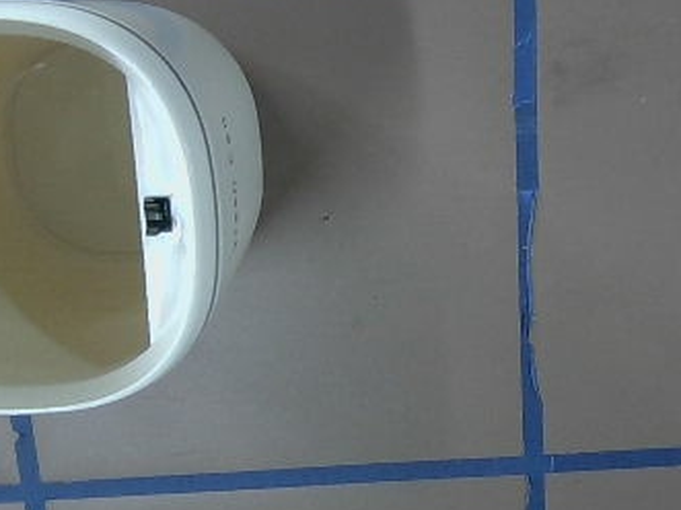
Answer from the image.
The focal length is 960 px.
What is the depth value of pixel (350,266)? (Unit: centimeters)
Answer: 43.6
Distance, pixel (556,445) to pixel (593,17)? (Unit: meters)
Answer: 0.201
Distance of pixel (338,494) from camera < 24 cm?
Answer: No.
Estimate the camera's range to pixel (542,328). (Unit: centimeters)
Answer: 43.6
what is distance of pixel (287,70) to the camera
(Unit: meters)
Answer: 0.412
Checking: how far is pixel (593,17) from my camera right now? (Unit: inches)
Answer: 15.5
